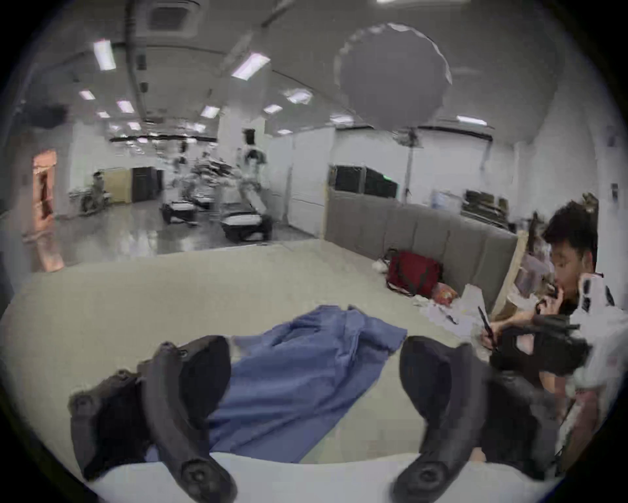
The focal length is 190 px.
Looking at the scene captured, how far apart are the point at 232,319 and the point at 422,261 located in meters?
0.772

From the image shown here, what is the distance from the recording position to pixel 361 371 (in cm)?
31.5

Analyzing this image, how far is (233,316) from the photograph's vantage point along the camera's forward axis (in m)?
0.448

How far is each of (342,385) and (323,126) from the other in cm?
1004.4

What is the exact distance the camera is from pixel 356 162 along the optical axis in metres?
6.853

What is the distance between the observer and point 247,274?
0.685 metres

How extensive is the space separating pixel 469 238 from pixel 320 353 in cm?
75.8

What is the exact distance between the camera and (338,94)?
5717mm

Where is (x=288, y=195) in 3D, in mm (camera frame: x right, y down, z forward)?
(-476, -1056, 3351)

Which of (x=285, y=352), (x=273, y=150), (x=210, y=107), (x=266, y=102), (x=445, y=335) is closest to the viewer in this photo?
(x=285, y=352)

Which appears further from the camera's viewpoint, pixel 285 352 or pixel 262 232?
pixel 262 232

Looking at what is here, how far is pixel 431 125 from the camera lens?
4576 mm

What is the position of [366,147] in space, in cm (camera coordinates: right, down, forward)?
(206.5, -409.3, 638.1)

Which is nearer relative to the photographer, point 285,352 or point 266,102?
point 285,352

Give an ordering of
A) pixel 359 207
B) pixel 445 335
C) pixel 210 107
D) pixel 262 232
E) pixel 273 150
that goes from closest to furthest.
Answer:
pixel 445 335, pixel 359 207, pixel 262 232, pixel 273 150, pixel 210 107

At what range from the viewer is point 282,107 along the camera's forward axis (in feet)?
21.494

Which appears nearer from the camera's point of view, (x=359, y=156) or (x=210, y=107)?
(x=210, y=107)

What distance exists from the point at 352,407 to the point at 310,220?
9.373 ft

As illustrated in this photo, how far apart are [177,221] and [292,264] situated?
3.142 meters

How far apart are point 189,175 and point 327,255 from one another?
3.192 m

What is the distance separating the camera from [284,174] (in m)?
3.372

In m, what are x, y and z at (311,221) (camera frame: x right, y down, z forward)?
(-0.042, -0.492, 2.985)

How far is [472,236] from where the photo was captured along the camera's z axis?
0.603 m
